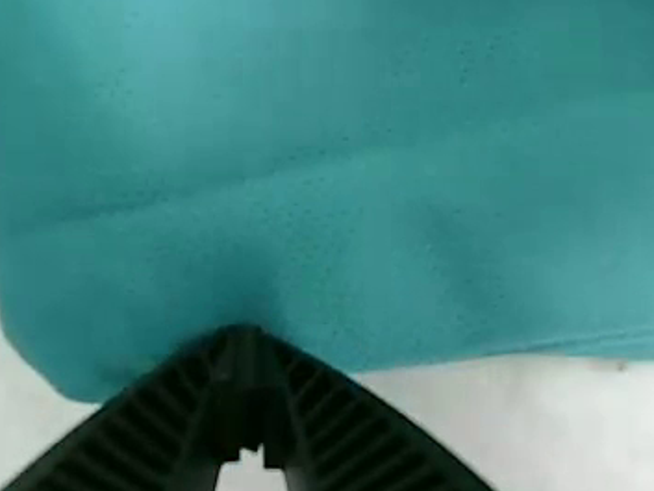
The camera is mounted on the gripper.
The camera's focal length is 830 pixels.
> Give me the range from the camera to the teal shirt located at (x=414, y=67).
About 5.6 in.
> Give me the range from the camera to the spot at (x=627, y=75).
About 5.6 in.
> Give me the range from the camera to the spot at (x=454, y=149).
About 5.6 in.
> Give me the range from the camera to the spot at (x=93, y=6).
About 5.3 in.
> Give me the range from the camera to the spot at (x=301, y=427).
About 4.1 in.
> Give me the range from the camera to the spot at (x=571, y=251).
About 5.7 in.
